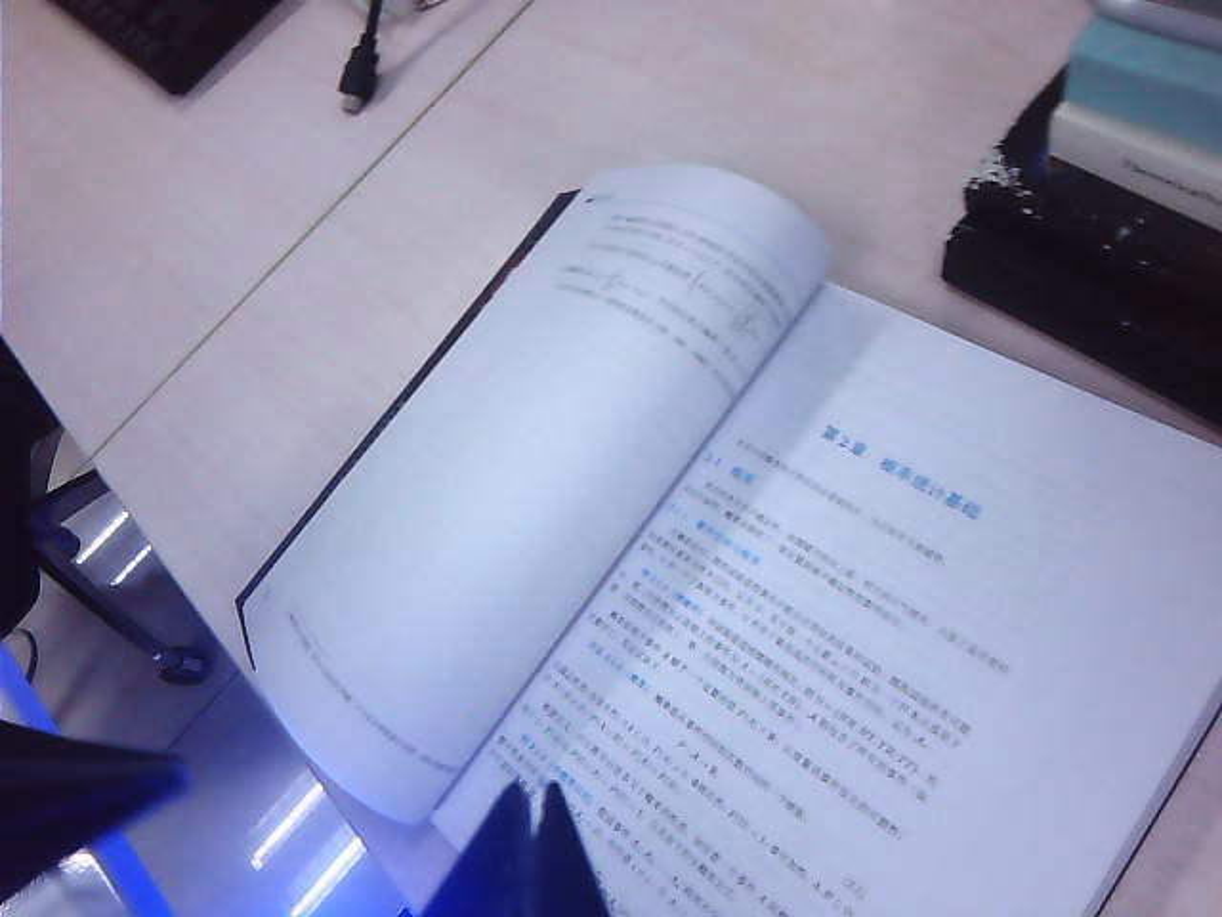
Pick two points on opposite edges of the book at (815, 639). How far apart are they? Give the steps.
True size ≈ 32.1 cm
Endpoints: (400, 399), (1144, 829)
Size in the image = √((1144 − 400)² + (829 − 399)²) = 859 px
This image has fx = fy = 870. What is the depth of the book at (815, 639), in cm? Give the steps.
Distance from the camera = focal length × true size ÷ size in the image = 870 × 32.1 ÷ 859 = 32.5 cm
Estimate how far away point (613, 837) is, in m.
0.295
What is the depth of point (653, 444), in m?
0.318
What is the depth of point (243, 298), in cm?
50.3
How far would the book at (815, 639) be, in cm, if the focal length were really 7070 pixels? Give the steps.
Distance from the camera = focal length × true size ÷ size in the image = 7070 × 32.1 ÷ 859 = 264.2 cm
